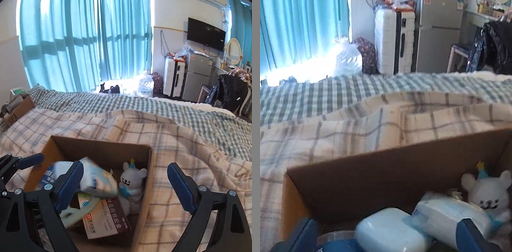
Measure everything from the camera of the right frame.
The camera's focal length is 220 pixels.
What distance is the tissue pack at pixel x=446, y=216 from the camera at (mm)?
About 144 millimeters
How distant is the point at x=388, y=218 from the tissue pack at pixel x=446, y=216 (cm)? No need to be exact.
About 4 centimeters
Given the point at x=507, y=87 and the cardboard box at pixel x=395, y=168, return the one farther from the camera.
The point at x=507, y=87
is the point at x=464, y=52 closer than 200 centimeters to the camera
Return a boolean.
True
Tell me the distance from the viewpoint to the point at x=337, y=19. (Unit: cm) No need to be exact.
About 199 centimeters
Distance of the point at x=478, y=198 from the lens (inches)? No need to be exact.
About 8 inches
